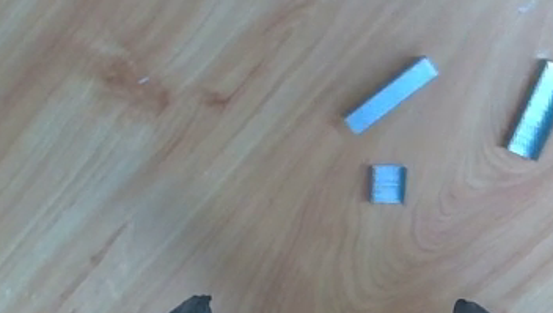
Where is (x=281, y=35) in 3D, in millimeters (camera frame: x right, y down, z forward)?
(3, -43, 251)

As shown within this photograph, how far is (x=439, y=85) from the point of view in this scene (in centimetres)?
25.2

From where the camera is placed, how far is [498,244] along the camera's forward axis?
0.850 ft

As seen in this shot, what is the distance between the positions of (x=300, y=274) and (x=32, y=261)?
102 millimetres

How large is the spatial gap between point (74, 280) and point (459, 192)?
0.152m

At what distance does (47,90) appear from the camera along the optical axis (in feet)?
0.838

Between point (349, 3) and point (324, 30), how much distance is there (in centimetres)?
1.3

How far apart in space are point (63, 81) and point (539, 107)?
174mm

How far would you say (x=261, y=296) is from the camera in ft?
0.867

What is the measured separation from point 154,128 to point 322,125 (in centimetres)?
6.2

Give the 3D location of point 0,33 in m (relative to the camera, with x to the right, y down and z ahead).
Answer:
(-0.096, -0.042, 0.253)

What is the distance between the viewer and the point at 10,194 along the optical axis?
0.261 m

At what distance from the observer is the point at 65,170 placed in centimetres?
25.9

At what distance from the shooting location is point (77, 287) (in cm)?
26.5

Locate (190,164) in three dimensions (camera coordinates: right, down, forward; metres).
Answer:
(-0.031, 0.003, 0.258)

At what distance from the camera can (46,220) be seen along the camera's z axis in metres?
0.262

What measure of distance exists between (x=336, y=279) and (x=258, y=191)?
46 millimetres

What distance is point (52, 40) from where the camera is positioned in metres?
0.253
